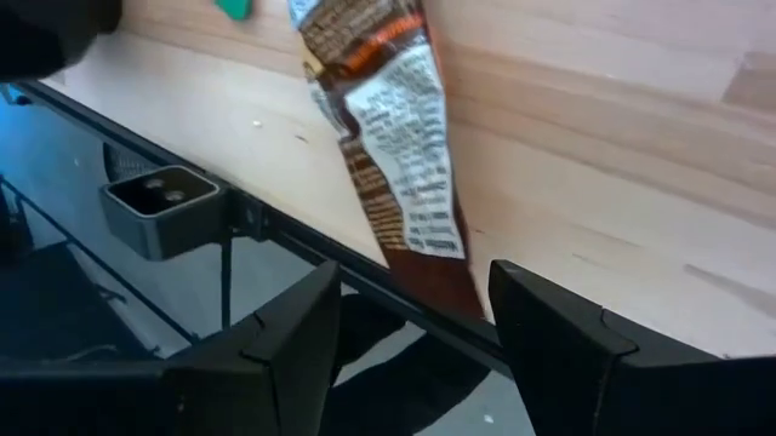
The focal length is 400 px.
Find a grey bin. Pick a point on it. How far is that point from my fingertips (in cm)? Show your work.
Where the fingertips would meet: at (424, 283), depth ≈ 10.9 cm
Grey bin: at (165, 205), depth ≈ 19.2 cm
Forward = object depth − fingertip depth = 19.2 − 10.9 = 8.3 cm
Right of the fingertips ≈ -11.9 cm
Down from the fingertips ≈ -2.4 cm
Total distance = √(forward² + right² + down²) = √(8.3² + (-11.9)² + (-2.4)²) = 14.7 cm
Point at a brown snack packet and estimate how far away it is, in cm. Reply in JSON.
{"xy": [370, 66], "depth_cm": 12.0}
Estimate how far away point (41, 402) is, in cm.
3.6
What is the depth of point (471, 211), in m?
0.148
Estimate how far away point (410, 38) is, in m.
0.108
